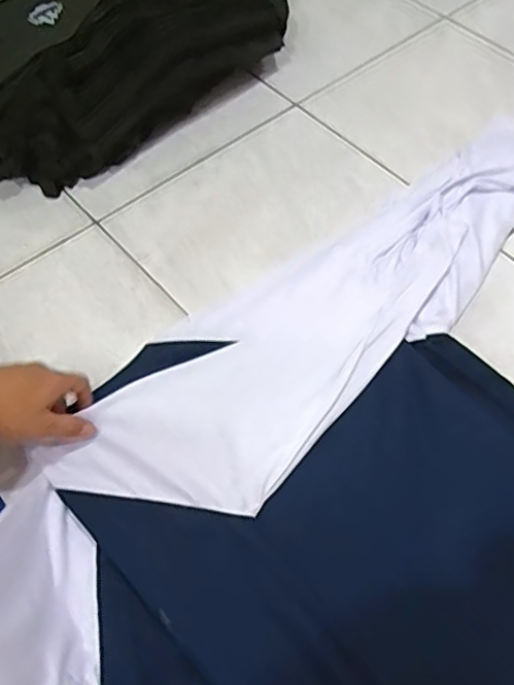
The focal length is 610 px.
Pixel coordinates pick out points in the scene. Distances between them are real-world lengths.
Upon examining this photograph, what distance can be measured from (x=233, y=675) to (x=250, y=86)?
0.890 m

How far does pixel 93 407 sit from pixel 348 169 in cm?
53.8

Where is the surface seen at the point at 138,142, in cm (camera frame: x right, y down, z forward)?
(-18.7, -31.6, 94.2)

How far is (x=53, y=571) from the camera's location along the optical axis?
595mm

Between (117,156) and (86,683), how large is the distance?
703 mm

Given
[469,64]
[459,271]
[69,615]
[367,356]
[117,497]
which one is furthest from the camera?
[469,64]

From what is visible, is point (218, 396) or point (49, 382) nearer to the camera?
point (49, 382)

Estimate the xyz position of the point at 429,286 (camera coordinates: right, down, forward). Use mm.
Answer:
(222, -73, 795)

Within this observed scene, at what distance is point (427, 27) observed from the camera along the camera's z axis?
46.63 inches

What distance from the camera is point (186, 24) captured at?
0.896 metres

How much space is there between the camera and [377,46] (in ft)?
3.752

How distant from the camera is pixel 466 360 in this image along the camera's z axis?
745 mm

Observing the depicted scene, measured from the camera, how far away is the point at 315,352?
2.419 feet

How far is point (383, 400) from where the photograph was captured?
0.705 metres

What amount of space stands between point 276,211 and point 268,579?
509 millimetres

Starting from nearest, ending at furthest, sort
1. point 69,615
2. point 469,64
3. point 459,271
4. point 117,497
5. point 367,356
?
1. point 69,615
2. point 117,497
3. point 367,356
4. point 459,271
5. point 469,64

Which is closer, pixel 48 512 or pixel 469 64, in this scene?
pixel 48 512

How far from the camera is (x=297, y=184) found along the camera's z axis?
92.1 cm

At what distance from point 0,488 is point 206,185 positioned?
519 mm

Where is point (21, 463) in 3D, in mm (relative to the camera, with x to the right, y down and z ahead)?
(-265, 134, 686)

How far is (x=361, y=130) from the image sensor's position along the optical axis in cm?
100.1

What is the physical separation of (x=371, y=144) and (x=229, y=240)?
0.969ft

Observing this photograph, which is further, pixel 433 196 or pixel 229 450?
pixel 433 196
